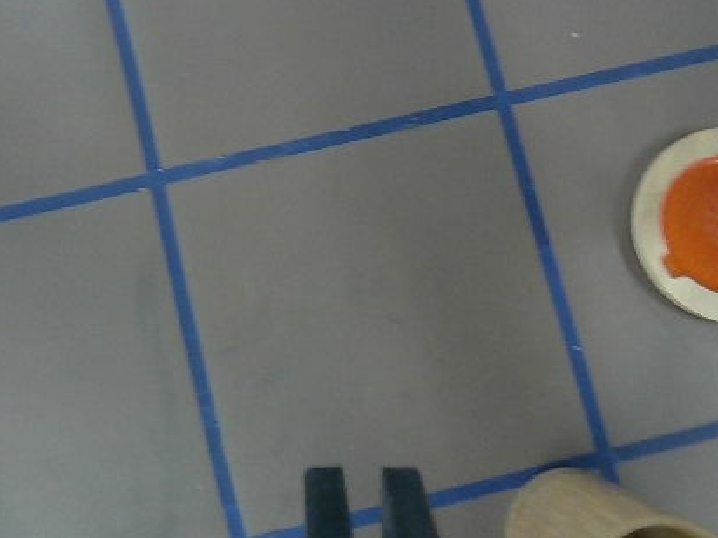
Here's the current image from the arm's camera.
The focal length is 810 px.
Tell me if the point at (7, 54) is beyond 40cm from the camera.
Yep.
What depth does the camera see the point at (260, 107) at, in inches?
Approx. 20.8in.
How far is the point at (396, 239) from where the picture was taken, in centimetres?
Approx. 53.0cm.
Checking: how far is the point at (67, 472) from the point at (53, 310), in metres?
Approx. 0.102m.
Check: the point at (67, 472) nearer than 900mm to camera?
Yep.
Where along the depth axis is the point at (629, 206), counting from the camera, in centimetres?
Approx. 54.5cm.
